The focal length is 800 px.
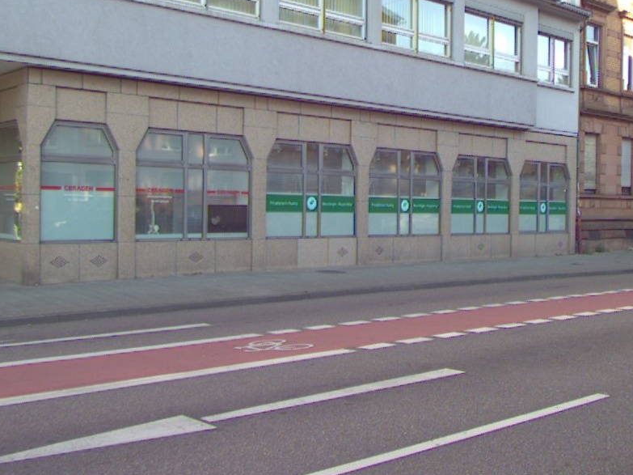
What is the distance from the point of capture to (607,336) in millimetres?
10112

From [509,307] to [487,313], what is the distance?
34.7 inches

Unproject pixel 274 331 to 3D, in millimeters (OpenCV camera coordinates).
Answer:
(-562, 1198, 10737)

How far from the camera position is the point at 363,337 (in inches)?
401

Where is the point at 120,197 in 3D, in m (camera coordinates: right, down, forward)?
(-3.99, -0.77, 16.23)

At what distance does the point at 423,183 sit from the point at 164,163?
8963 millimetres

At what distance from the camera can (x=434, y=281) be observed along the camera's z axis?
58.3 feet

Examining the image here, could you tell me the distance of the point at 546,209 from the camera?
2653 cm

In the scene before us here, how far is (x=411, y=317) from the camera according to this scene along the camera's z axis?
12.0 metres

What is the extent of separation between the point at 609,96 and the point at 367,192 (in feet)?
42.5

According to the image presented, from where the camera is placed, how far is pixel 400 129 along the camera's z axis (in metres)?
21.7

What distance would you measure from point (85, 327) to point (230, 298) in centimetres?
342

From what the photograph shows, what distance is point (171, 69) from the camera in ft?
54.1

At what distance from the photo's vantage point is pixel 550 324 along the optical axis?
11.3 metres

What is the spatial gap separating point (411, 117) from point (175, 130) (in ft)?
24.5

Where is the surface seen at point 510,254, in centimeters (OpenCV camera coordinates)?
(601, 49, 2491)

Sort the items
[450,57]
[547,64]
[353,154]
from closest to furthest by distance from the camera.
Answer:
1. [353,154]
2. [450,57]
3. [547,64]

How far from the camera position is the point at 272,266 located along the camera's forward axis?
18.9 meters

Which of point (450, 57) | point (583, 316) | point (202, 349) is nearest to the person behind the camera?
point (202, 349)

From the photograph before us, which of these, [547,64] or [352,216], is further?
[547,64]

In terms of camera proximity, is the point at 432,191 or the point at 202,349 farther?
the point at 432,191

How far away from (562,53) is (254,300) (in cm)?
1778

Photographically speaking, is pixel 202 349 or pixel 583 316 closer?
pixel 202 349
